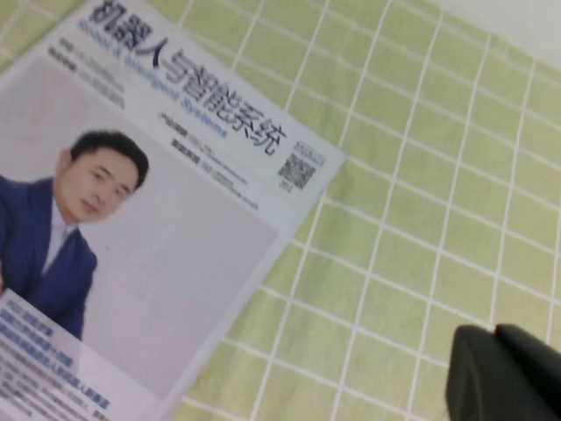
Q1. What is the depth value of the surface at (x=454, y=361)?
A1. Maybe 117 millimeters.

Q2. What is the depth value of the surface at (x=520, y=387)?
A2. Maybe 88 millimeters.

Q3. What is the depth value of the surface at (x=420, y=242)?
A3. Maybe 395 millimeters.

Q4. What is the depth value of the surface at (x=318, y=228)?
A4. Maybe 373 millimeters.

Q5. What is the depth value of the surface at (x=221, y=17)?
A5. Maybe 405 millimeters.

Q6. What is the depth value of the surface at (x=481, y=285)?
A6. Maybe 398 millimeters.

